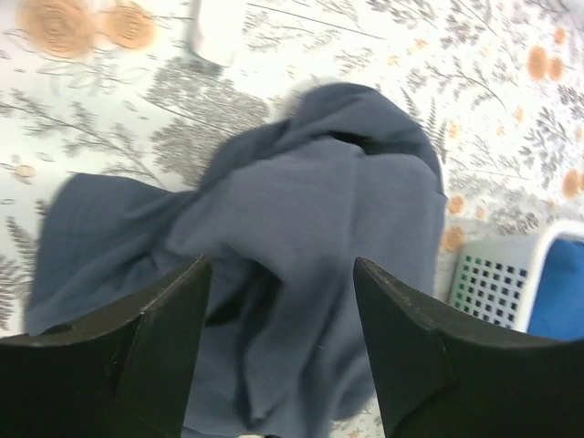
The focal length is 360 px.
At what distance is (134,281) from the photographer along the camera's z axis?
23.1cm

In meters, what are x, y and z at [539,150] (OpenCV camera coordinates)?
(0.327, -0.092, 0.453)

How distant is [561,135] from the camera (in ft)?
1.543

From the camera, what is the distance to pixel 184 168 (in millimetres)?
263

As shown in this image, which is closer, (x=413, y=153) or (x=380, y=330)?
(x=380, y=330)

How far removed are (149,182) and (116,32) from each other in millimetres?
100

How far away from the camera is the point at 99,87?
0.763 ft

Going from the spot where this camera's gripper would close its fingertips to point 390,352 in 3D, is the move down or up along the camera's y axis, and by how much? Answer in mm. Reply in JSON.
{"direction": "down", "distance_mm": 19}

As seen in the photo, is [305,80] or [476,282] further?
[476,282]

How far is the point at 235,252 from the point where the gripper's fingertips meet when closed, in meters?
0.037

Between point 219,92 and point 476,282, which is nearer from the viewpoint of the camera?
point 219,92

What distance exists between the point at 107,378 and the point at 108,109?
21.8cm

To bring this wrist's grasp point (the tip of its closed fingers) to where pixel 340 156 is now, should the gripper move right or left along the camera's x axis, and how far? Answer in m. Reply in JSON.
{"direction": "right", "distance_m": 0.032}

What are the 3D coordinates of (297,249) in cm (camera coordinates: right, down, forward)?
(0.6, 1.3, 16.9)

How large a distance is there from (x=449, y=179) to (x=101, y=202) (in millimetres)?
338

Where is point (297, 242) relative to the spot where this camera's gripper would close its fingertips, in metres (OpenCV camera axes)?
(0.008, -0.009, 0.020)

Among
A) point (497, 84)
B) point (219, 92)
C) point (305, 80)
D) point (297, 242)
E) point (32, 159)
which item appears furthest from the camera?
point (497, 84)

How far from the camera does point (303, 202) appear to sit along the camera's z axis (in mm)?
178

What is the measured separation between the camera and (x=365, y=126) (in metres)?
0.268

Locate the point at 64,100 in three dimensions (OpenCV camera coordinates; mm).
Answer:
(-140, -77, 225)

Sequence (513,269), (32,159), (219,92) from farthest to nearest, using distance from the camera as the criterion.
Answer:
(513,269) → (219,92) → (32,159)

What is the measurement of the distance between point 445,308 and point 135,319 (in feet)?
0.250

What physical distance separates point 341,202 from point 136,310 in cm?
11.8

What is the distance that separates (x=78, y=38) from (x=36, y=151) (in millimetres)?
77

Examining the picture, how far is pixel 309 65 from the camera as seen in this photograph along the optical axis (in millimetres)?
297

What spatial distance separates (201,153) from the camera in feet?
0.876

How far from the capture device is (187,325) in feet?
0.383
